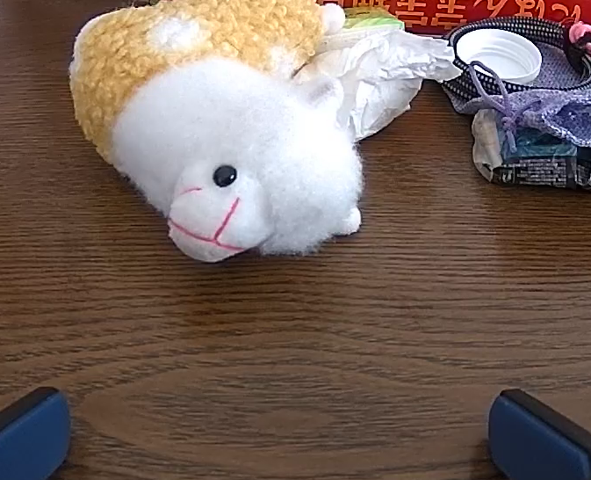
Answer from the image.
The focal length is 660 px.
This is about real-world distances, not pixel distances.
[INFO] the spot at pixel <172, 115> distance from the spot at pixel <97, 466>: 0.102m.
[INFO] straight-line distance the spot at pixel <299, 49> to the spot at pixel <510, 54>: 0.114m.
[INFO] measured depth of the spot at pixel <97, 466>: 0.146m.
[INFO] the spot at pixel <172, 115> depth: 0.191m.
